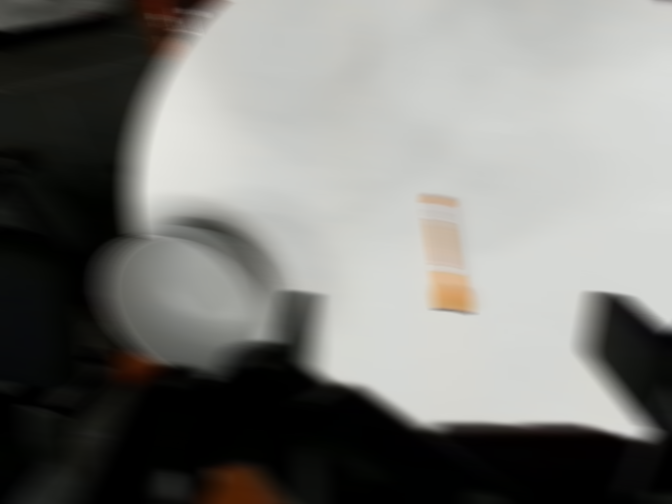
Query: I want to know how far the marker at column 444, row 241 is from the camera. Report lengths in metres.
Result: Approx. 0.471 m
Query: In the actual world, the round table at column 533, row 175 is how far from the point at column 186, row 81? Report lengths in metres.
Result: Approx. 0.313 m
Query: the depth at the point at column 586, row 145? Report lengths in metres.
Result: Approx. 0.407 m
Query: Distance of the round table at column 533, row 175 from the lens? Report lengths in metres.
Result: Approx. 0.427 m
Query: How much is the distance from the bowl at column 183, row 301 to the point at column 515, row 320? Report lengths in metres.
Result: Approx. 0.365 m
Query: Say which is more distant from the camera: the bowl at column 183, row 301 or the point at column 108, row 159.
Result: The point at column 108, row 159
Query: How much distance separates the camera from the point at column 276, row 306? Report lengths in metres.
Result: Approx. 0.569 m
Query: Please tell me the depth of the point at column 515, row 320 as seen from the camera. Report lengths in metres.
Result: Approx. 0.504 m
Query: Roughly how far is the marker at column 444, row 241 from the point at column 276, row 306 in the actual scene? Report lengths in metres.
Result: Approx. 0.206 m
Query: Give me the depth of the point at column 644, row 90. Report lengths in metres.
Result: Approx. 0.381 m
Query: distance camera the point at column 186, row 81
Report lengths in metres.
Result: Approx. 0.463 m
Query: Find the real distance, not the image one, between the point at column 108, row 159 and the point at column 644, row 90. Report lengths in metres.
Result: Approx. 1.435 m
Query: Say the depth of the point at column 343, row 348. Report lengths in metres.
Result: Approx. 0.580 m
